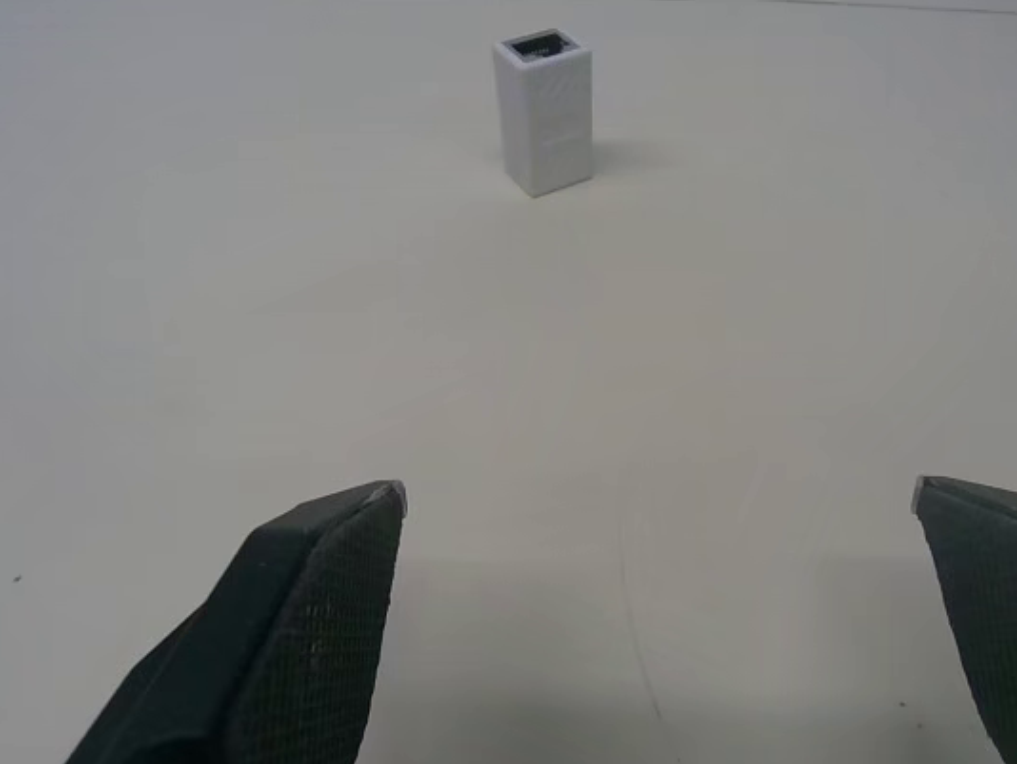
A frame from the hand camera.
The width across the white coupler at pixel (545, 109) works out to 24 millimetres.
